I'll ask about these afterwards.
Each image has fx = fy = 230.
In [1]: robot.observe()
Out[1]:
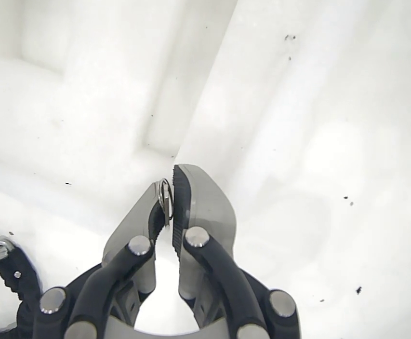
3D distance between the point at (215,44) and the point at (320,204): 13.0cm
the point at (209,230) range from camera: 8.4cm
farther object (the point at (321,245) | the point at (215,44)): The point at (321,245)
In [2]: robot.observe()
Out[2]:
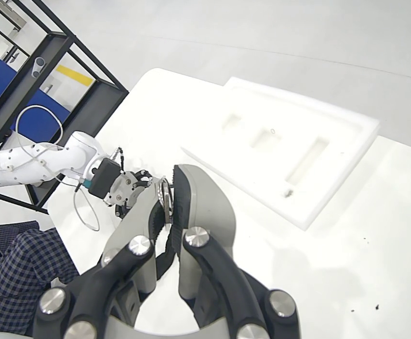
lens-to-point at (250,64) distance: 142.0cm
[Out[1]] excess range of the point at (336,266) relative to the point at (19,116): 7.1cm
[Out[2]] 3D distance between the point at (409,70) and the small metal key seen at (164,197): 135.1cm
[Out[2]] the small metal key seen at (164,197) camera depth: 11.2cm
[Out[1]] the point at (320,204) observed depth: 17.2cm
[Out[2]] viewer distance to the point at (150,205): 10.6cm
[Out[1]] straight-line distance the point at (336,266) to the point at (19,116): 25.3cm
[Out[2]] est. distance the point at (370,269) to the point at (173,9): 245.1cm
